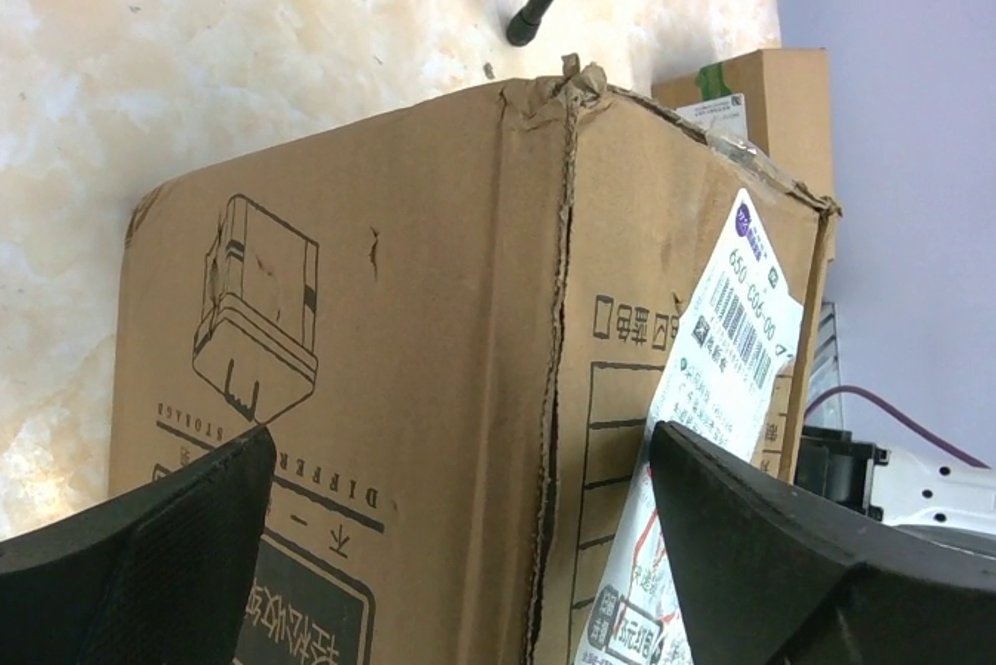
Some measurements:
Measuring sideways from the white shipping label @ [727, 403], which edge of the frame, left or right, could a ruler reach only in the longest distance? Answer: left
Suppose the gripper grabbed at its current spot and missed the white shipping label @ [727, 403]; from the camera's view, was the miss to the left or right of the white shipping label @ [727, 403]? Answer: left
